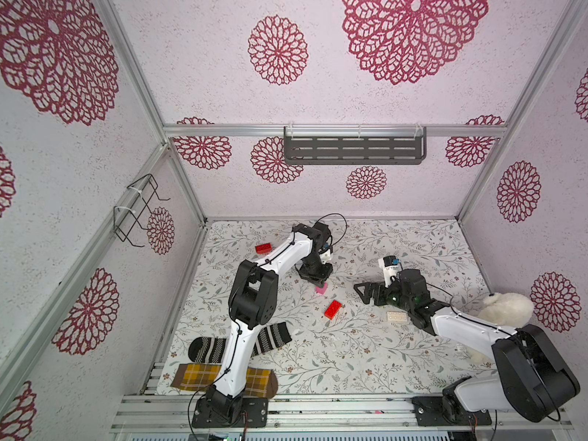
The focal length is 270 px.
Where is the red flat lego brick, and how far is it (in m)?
(335, 307), 0.946 m
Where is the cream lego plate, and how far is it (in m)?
(390, 316), 0.924 m
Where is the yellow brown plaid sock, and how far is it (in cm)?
(260, 383), 80.4 cm
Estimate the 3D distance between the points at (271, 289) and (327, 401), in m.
0.430
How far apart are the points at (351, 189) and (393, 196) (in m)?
0.191
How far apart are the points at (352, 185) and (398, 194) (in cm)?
21.4
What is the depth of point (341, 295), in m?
1.000
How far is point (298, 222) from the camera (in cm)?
123.1
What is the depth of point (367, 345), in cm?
88.0
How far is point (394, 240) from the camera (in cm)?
116.9
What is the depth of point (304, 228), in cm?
76.5
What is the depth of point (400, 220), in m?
1.247
